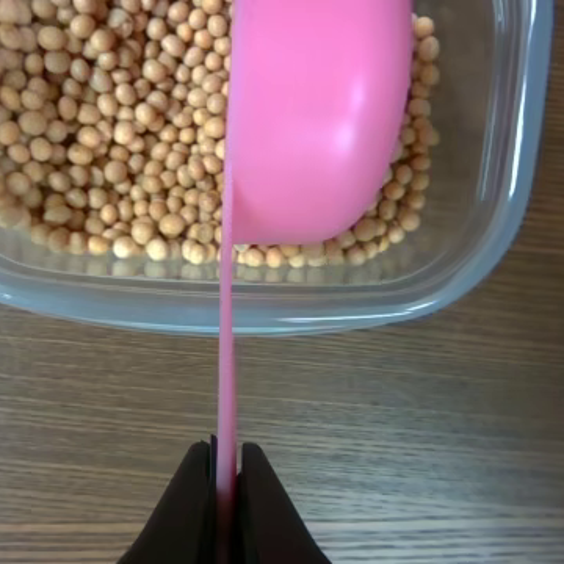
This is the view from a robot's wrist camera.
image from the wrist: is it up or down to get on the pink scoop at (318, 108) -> up
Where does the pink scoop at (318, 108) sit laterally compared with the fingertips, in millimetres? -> 17 mm right
